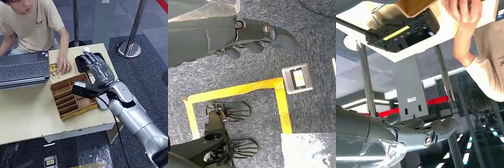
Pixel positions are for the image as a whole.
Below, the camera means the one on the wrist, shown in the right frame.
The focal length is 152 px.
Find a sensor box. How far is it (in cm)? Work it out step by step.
Position in the image: (404, 31)
Opposite edges: (369, 45), (434, 15)
Size in the image = √((434 − 369)² + (45 − 15)²) = 72 px
Actual size ≈ 18.7 cm
Distance = focal length × actual size / size in the image = 152 × 18.7 / 72 = 39.5 cm
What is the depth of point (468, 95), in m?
3.541
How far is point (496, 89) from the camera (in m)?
0.696
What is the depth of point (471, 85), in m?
3.580
